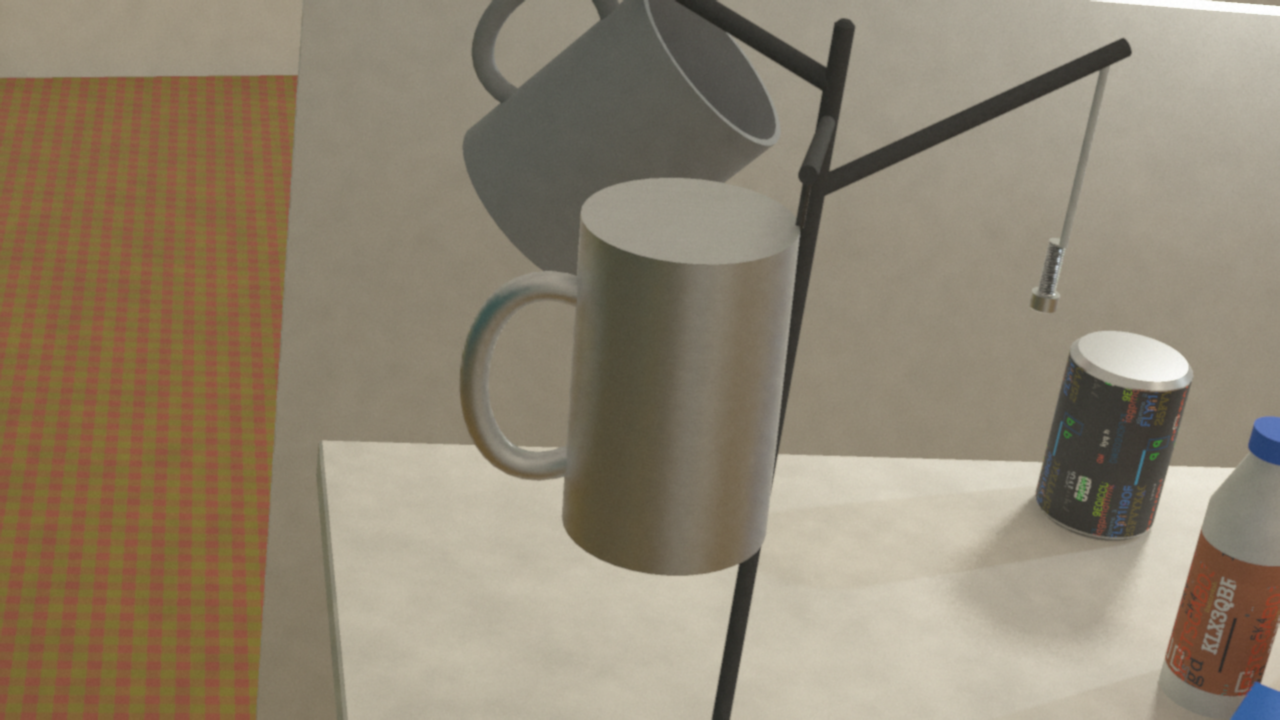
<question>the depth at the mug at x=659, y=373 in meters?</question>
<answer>0.69</answer>
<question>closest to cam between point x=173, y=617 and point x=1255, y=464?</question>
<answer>point x=1255, y=464</answer>
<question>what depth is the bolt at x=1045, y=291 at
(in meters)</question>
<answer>0.97</answer>
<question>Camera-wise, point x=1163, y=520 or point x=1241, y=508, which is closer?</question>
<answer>point x=1241, y=508</answer>
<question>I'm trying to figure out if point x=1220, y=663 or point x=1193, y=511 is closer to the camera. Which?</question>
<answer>point x=1220, y=663</answer>
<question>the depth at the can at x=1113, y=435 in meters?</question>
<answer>1.31</answer>
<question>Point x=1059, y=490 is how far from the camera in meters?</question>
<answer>1.34</answer>
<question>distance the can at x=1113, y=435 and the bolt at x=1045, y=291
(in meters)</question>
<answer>0.37</answer>
